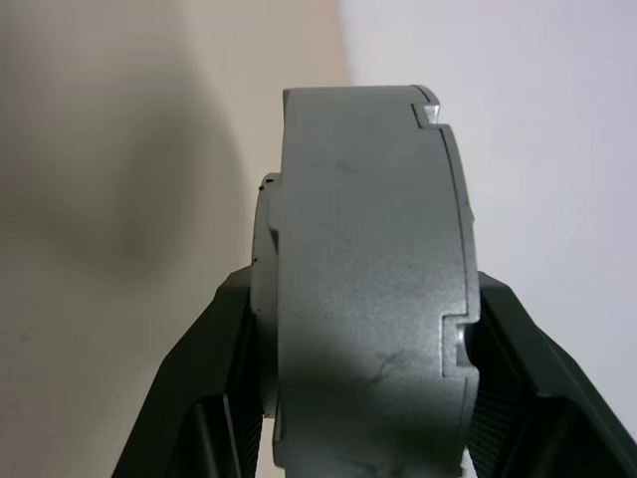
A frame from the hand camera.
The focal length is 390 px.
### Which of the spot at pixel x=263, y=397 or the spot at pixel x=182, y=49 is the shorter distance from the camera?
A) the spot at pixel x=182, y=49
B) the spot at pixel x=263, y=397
B

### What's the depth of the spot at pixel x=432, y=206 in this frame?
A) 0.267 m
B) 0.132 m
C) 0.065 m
C

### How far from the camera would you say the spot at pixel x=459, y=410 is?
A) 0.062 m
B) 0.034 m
A

